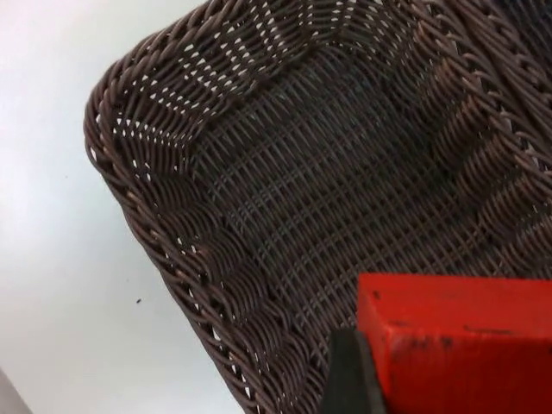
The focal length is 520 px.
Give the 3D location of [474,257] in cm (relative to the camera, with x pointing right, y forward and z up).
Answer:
(11.2, 29.7, -2.0)

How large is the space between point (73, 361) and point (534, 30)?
0.335 metres

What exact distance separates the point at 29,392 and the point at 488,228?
0.952 feet

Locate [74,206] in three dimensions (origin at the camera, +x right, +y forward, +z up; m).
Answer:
(-0.127, 0.335, 0.010)

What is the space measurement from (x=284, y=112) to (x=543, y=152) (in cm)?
14.1

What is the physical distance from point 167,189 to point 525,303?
21.7 centimetres

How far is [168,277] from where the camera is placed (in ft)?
0.869

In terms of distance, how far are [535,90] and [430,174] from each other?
7.2 centimetres

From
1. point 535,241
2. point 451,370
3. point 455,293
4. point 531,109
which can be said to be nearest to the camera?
point 451,370

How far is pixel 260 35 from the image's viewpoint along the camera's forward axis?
0.295m

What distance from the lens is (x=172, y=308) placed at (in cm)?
32.4

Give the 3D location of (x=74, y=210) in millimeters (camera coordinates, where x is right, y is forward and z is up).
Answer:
(-127, 335, 7)

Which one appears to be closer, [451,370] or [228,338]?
[451,370]

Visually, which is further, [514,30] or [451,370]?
[514,30]

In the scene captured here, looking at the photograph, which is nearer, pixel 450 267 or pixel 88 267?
pixel 450 267

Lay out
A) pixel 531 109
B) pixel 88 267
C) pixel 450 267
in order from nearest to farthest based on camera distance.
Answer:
pixel 531 109 < pixel 450 267 < pixel 88 267

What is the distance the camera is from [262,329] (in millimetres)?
284

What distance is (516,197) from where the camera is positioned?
26.8 cm

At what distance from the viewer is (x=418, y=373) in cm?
9.2

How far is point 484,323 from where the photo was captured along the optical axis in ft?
0.316

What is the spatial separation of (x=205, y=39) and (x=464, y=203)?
0.169 metres

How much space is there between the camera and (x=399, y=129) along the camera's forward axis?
1.008ft

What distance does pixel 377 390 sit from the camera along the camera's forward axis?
0.087 meters
